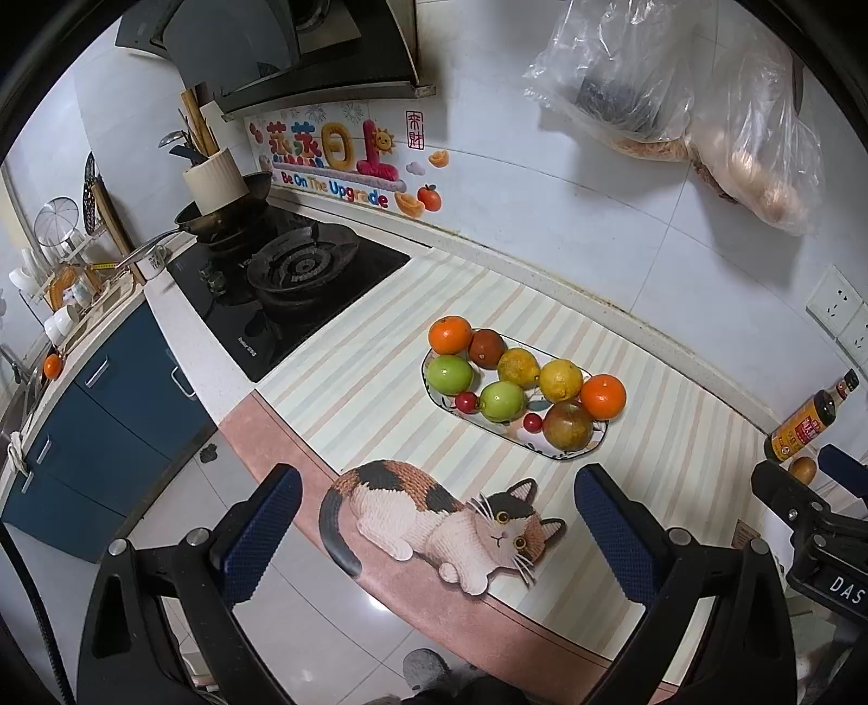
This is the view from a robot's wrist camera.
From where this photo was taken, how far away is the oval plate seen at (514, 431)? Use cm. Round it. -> That's 43 centimeters.
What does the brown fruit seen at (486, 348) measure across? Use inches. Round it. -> Around 2 inches, I'd say.
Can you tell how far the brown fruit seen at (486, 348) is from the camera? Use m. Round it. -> Somewhere near 0.46 meters.
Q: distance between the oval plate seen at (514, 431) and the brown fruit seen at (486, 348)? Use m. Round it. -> Around 0.12 meters.
